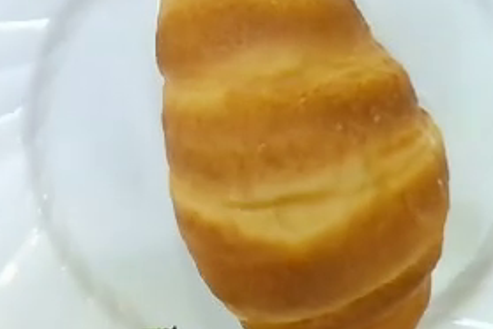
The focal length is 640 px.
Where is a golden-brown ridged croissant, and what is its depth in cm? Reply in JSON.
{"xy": [308, 168], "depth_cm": 13.8}
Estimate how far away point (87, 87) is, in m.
0.168
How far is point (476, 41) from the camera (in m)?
0.171
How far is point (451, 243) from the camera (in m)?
0.191
